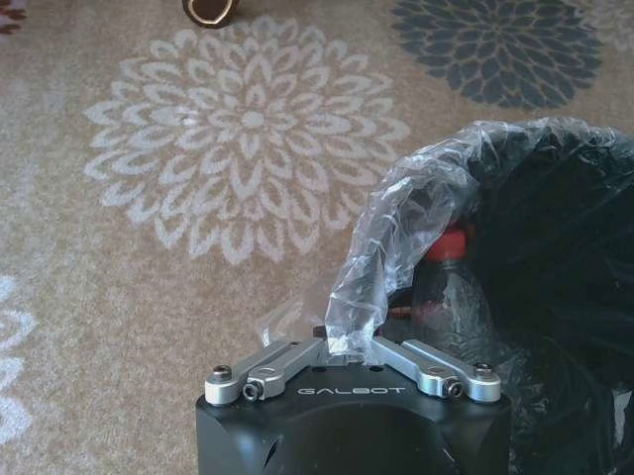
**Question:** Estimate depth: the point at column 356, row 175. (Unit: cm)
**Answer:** 53.6 cm

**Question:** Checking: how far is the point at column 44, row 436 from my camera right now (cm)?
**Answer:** 37.8 cm

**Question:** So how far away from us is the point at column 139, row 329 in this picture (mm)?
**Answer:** 428 mm

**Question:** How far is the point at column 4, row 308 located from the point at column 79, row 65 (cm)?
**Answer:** 36.7 cm

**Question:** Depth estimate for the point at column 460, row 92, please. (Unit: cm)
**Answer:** 61.9 cm

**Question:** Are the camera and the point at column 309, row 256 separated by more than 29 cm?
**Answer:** Yes

